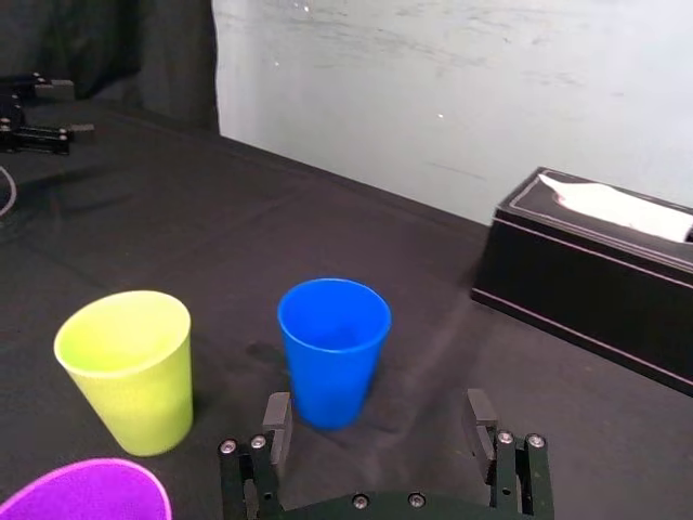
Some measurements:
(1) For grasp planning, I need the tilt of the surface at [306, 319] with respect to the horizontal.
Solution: 80°.
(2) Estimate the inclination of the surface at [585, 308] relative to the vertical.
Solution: 2°.
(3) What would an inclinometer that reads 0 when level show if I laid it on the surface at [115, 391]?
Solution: 84°.
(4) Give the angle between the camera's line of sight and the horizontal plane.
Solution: 34°.
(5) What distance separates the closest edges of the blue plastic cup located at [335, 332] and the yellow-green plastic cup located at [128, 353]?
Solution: 2in.
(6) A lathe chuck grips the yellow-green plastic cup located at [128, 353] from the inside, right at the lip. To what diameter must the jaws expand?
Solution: 2in.
